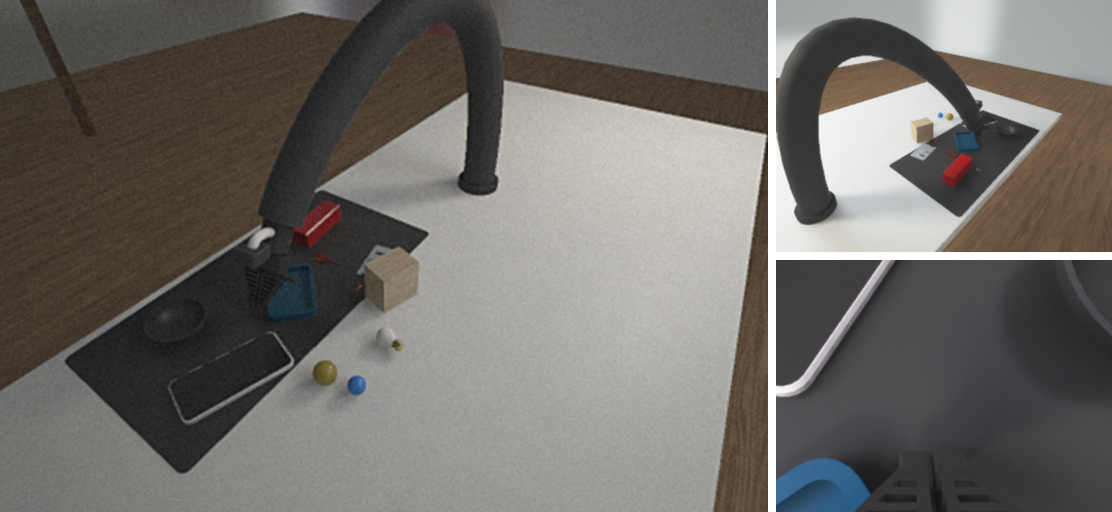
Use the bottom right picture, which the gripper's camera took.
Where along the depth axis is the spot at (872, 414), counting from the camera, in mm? 116 mm.
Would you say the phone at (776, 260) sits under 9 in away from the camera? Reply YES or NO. YES.
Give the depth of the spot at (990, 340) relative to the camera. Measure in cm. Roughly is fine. 13 cm.
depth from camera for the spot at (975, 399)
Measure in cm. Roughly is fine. 13 cm.
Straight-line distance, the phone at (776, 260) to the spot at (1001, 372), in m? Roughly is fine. 0.09 m.
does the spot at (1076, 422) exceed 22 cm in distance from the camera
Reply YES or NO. NO.
